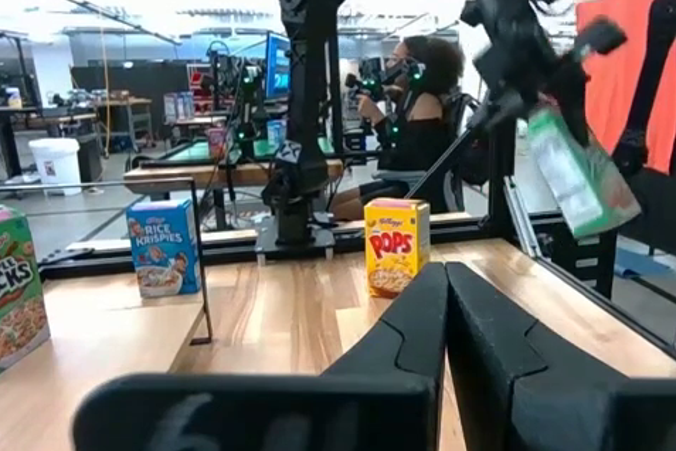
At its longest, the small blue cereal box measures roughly 10.2 centimeters.
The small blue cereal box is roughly 6.8 centimeters across.
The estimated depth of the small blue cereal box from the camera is 48.4 centimeters.
